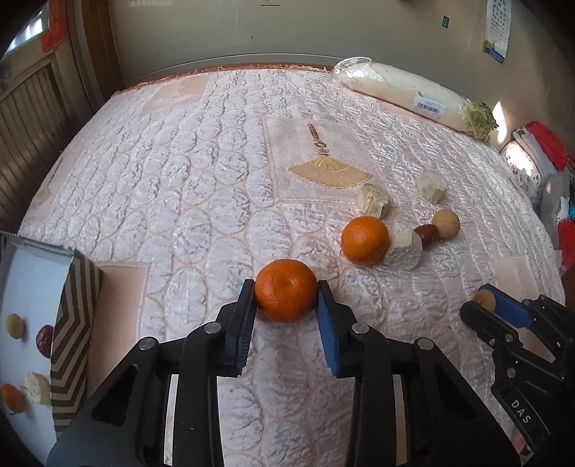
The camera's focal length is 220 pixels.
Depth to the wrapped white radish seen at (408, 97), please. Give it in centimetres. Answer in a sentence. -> The wrapped white radish seen at (408, 97) has a depth from the camera of 26.4 centimetres.
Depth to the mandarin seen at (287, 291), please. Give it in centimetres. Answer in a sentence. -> The mandarin seen at (287, 291) has a depth from the camera of 10.4 centimetres.
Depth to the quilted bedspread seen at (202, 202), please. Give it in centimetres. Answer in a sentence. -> The quilted bedspread seen at (202, 202) has a depth from the camera of 16.5 centimetres.
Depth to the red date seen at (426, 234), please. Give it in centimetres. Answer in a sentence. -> The red date seen at (426, 234) has a depth from the camera of 14.4 centimetres.
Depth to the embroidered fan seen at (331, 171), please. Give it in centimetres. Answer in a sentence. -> The embroidered fan seen at (331, 171) has a depth from the camera of 19.2 centimetres.
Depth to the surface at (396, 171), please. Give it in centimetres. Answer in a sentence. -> The surface at (396, 171) has a depth from the camera of 20.2 centimetres.
